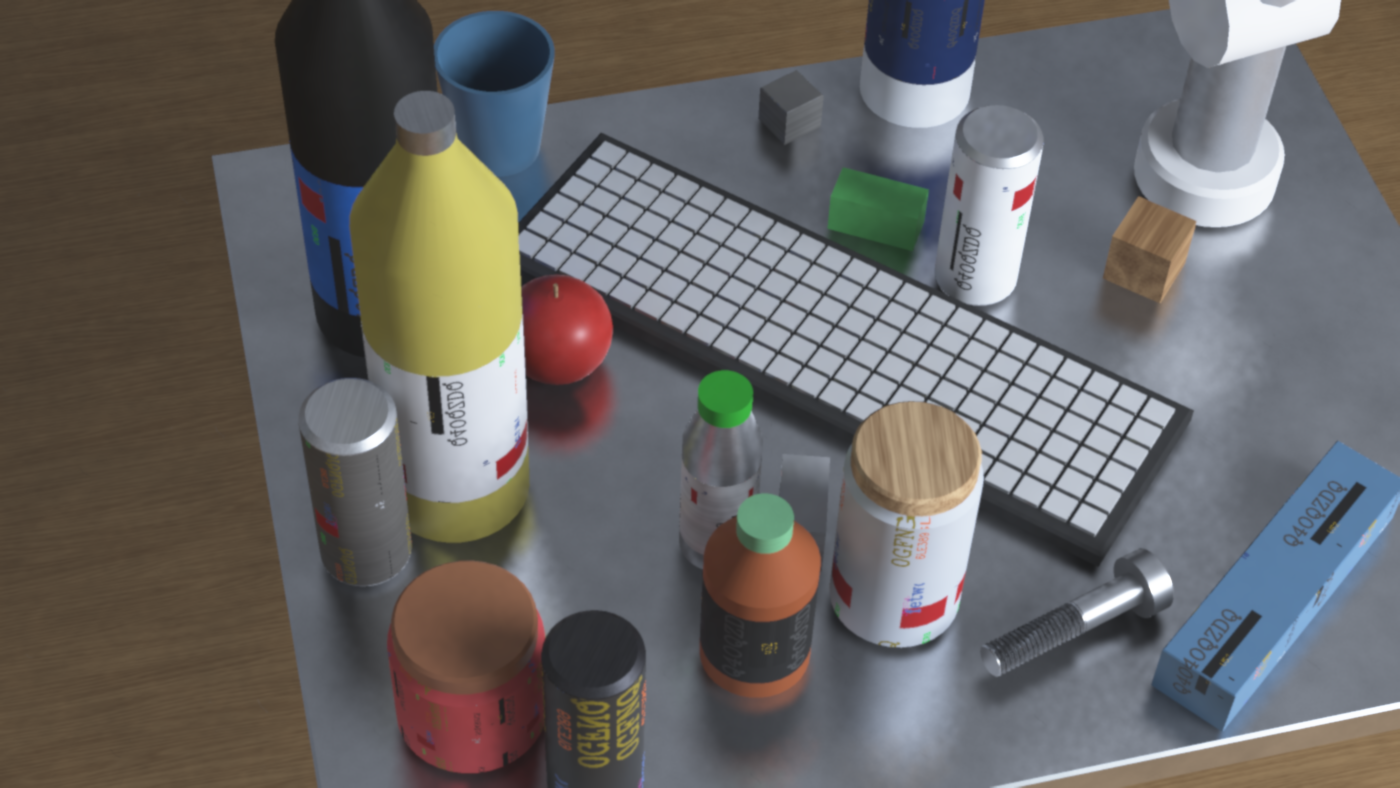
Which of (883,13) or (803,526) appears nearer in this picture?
(803,526)

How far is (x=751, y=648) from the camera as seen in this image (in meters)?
1.337

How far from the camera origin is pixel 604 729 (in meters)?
1.247

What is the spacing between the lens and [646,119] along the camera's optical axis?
1659 millimetres

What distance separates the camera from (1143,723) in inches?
54.06

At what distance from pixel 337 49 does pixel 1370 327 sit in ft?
2.234

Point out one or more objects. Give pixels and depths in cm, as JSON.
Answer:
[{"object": "bolt", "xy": [1086, 611], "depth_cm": 138.6}, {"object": "bottle", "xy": [717, 460], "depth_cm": 134.9}]

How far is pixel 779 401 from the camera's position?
1.499m

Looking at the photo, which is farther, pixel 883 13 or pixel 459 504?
pixel 883 13

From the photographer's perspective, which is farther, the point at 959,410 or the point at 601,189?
the point at 601,189

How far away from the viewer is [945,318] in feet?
5.030

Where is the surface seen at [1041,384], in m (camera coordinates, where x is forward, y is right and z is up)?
(1.502, 0.210, 0.006)

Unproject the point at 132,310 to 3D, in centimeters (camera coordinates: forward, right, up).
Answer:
(234.9, -54.5, 8.0)

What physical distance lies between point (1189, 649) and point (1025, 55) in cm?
51.6

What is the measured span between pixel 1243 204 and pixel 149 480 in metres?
1.081

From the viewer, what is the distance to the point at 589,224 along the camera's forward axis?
1575mm

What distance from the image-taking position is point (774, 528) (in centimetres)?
129.0

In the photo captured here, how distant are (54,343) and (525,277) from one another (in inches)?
35.90
